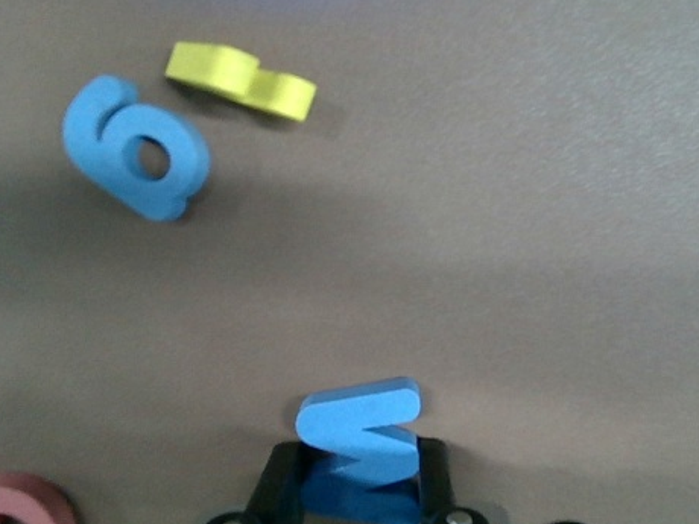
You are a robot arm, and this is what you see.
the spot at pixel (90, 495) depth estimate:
0.166 metres.
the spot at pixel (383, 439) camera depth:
0.149 metres.
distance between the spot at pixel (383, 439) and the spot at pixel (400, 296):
0.037 metres.
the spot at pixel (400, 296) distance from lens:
0.151 metres.
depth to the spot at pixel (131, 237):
0.154 metres.
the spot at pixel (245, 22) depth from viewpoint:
0.143 metres.
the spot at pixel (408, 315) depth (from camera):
0.151 metres.
